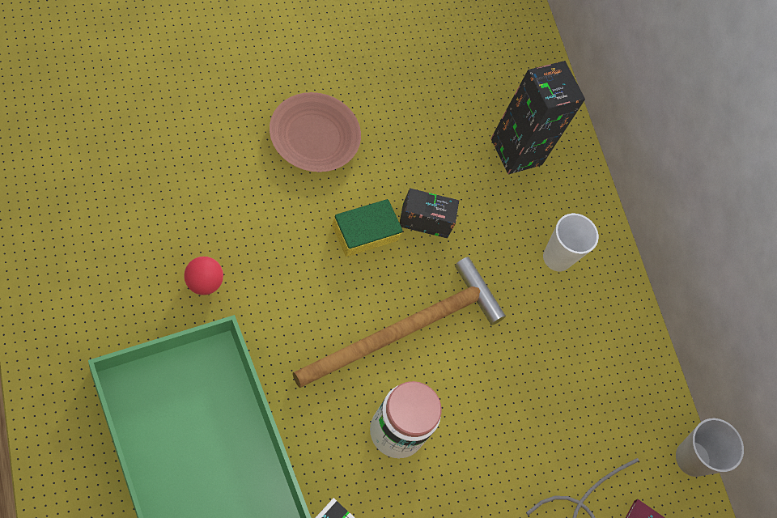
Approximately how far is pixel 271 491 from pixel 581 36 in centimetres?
116.4

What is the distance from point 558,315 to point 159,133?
27.20 inches

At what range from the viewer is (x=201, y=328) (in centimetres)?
148.7

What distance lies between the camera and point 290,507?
4.757 ft

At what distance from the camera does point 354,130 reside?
170.7 cm

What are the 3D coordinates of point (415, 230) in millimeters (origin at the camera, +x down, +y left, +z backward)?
(-46, -43, -1669)

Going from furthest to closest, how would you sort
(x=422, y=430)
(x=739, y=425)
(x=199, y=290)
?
1. (x=739, y=425)
2. (x=199, y=290)
3. (x=422, y=430)

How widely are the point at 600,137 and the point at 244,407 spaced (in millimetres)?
992

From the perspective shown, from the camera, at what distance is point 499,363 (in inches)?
63.15

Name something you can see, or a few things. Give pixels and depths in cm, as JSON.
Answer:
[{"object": "box", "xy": [429, 213], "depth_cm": 162.7}, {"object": "hammer", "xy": [409, 324], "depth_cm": 157.4}]

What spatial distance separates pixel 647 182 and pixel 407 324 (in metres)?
0.64

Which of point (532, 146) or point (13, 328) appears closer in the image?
point (13, 328)

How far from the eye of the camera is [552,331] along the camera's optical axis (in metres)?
1.64

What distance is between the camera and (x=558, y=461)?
1.56 meters

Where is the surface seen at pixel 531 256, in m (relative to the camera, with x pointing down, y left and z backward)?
(-0.003, -0.230, -1.692)

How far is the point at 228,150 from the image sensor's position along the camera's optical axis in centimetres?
166.6

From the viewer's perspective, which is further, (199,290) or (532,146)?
(532,146)

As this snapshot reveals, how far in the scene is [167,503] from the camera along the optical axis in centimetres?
142.1
